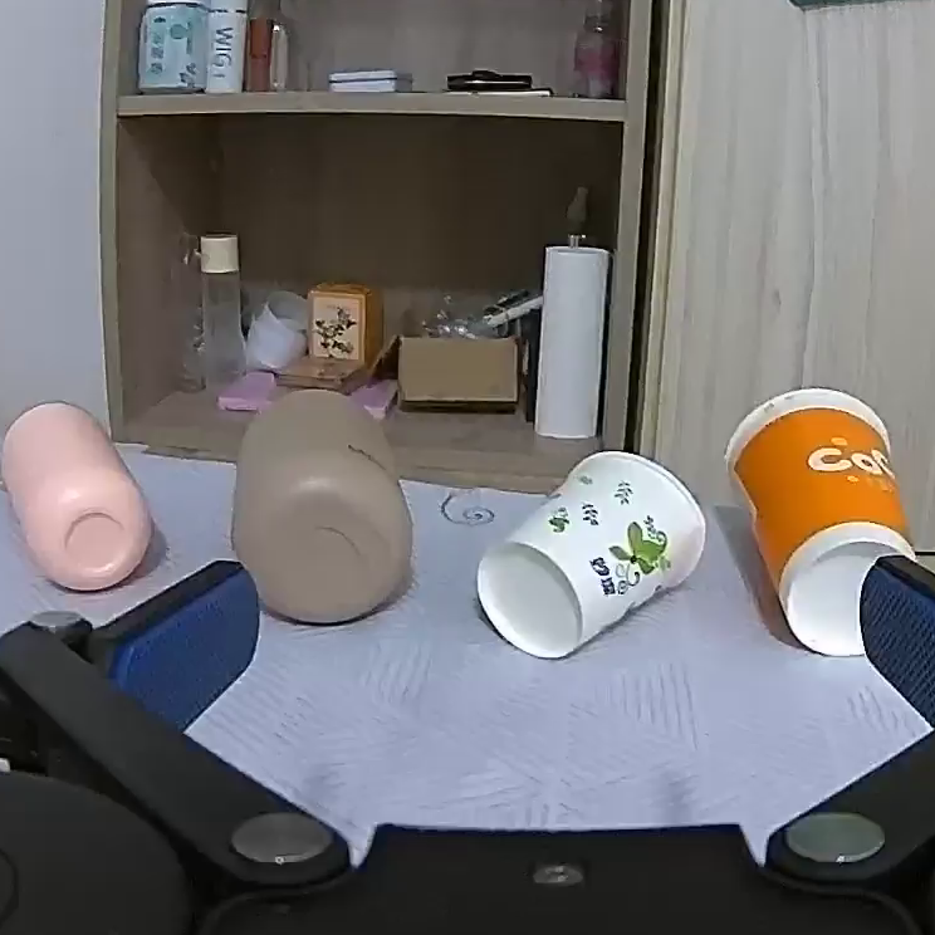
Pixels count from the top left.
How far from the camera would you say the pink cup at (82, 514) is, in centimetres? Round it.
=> 36 centimetres.
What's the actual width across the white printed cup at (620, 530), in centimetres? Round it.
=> 6 centimetres.
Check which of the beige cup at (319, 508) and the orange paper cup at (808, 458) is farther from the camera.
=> The orange paper cup.
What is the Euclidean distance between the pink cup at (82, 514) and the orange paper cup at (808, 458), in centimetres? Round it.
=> 32 centimetres.
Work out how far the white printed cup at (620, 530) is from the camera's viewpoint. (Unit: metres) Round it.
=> 0.37 metres.
